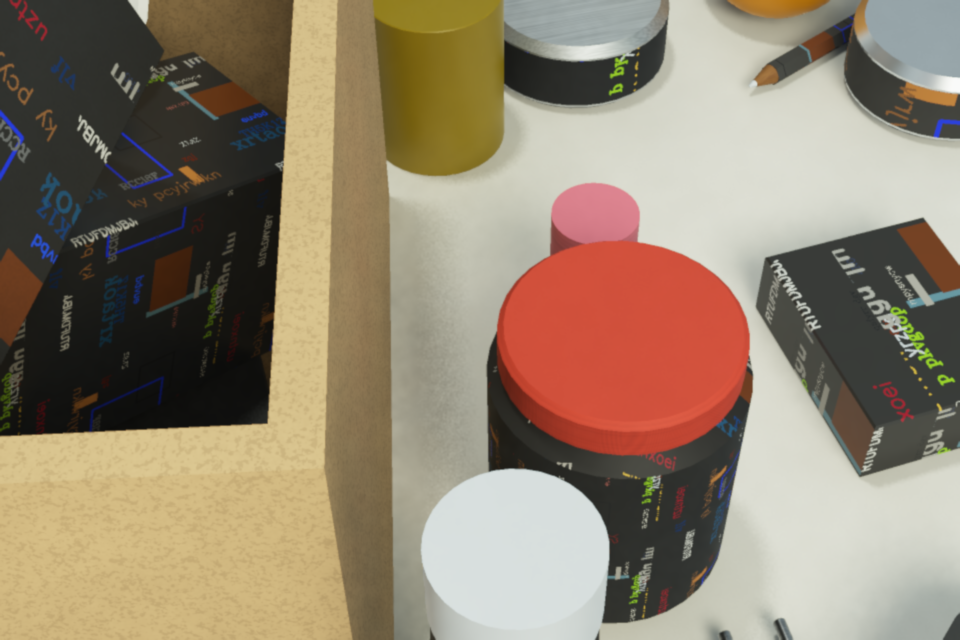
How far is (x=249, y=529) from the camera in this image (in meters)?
0.266

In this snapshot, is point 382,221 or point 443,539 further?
point 382,221

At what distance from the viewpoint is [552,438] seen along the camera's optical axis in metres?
0.415

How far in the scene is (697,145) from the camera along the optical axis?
63.5 centimetres

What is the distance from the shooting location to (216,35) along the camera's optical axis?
53.6cm

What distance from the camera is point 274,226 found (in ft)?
1.489

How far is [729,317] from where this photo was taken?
42.3 cm

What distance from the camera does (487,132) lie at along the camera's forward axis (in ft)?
2.026

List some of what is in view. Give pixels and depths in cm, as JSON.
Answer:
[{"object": "jar", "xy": [627, 406], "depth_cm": 40.2}, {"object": "pencil", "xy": [804, 54], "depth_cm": 66.0}]

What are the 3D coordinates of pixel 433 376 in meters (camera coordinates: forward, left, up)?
(0.550, 0.018, -0.022)

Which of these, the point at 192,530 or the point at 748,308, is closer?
the point at 192,530

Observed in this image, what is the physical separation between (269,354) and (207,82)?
0.416ft

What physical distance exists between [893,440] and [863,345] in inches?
1.45

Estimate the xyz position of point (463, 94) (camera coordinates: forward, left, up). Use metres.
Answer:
(0.593, 0.007, 0.093)

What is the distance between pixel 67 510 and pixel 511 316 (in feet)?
0.621

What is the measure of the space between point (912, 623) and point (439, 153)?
0.272 meters

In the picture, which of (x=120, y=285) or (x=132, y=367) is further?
(x=132, y=367)

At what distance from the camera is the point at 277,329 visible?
0.901ft
